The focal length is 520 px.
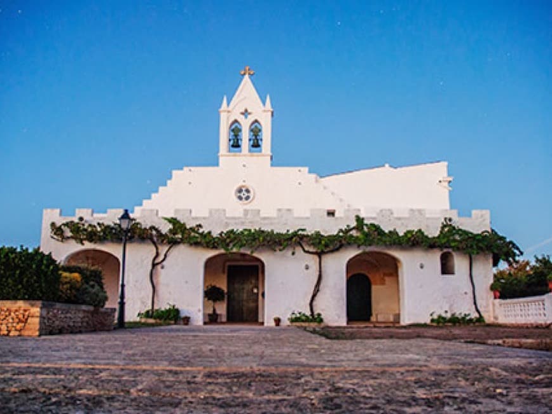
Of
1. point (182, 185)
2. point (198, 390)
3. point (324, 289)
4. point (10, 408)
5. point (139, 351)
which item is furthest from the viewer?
point (182, 185)

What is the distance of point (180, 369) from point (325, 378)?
0.84 m

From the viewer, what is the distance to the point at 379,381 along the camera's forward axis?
2.54 meters

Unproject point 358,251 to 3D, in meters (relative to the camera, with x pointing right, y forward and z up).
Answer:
(2.89, 18.11, -1.55)

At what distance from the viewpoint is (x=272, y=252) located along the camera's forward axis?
710 inches

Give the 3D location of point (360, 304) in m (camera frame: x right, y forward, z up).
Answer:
(3.39, 20.94, -3.94)

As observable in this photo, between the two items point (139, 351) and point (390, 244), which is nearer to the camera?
point (139, 351)

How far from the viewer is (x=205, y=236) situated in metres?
17.8

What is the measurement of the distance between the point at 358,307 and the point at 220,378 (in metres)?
18.9

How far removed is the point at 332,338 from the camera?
707cm

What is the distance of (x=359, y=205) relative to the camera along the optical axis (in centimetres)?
2638

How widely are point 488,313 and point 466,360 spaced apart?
16.0 metres

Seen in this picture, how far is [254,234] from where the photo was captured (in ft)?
57.8

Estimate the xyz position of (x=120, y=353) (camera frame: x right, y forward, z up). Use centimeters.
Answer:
(-125, 419, -118)

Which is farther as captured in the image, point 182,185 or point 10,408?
point 182,185

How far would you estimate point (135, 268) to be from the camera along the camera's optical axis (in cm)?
1798

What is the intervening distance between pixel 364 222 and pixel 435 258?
2.80m

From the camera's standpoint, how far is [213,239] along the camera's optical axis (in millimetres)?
17703

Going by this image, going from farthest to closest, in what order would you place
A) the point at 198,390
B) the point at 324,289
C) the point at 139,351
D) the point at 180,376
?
1. the point at 324,289
2. the point at 139,351
3. the point at 180,376
4. the point at 198,390

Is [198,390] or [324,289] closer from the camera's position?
[198,390]

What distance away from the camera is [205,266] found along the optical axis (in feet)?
64.9

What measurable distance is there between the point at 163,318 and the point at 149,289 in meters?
1.22

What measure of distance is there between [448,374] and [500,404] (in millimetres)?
800
